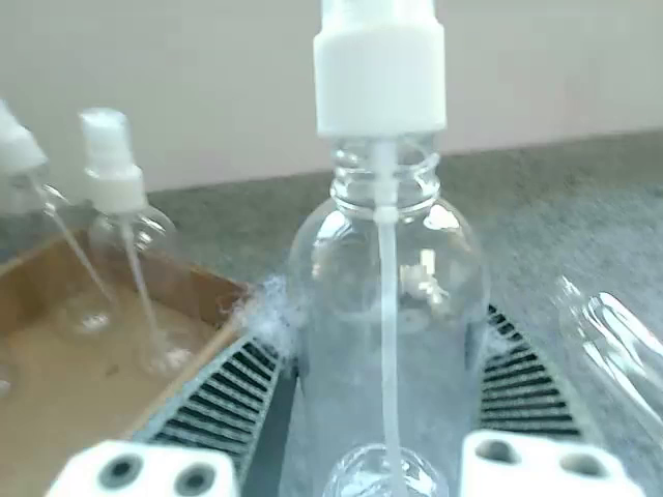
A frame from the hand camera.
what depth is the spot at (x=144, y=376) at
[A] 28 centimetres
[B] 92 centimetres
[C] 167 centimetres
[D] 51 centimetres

[A] 28 centimetres

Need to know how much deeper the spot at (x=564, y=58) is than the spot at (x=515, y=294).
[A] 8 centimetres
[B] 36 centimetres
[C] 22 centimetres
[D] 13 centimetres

[D] 13 centimetres

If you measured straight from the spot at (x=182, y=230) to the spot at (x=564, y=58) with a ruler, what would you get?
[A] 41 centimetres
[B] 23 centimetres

[A] 41 centimetres

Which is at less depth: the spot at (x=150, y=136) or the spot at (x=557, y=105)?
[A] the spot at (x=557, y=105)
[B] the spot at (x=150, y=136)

[B] the spot at (x=150, y=136)

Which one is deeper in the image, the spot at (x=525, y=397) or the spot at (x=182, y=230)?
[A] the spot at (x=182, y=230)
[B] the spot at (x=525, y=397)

[A] the spot at (x=182, y=230)

